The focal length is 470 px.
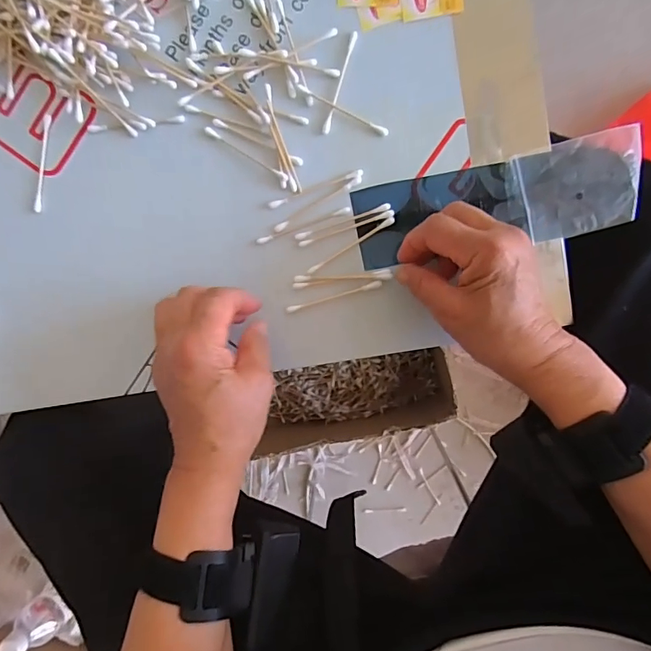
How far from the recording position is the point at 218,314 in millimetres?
290

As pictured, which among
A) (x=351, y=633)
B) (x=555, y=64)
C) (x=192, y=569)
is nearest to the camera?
(x=192, y=569)

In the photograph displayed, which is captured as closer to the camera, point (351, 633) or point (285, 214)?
point (351, 633)

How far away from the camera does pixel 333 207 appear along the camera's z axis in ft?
1.15

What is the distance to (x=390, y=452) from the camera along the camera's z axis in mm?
812

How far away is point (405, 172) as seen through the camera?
13.60 inches

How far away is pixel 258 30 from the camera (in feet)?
1.13

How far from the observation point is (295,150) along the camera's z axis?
1.132 ft

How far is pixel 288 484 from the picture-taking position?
32.38 inches

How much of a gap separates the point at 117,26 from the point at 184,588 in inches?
14.29

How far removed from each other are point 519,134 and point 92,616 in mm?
462

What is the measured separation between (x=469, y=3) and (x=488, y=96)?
0.216 ft

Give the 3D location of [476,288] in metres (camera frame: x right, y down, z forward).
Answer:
(0.088, -0.021, 0.275)

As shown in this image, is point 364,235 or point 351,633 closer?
point 351,633

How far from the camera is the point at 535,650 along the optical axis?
10.01 inches

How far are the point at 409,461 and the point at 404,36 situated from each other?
654 mm

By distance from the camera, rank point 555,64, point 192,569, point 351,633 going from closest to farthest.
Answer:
point 192,569, point 351,633, point 555,64

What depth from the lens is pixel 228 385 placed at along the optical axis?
281 mm

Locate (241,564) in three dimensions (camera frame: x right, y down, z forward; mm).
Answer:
(-52, 149, 292)

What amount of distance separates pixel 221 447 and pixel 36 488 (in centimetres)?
18.1

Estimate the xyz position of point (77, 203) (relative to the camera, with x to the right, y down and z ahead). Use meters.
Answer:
(-0.189, -0.093, 0.358)

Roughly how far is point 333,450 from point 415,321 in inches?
20.29

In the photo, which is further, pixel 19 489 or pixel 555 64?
pixel 555 64
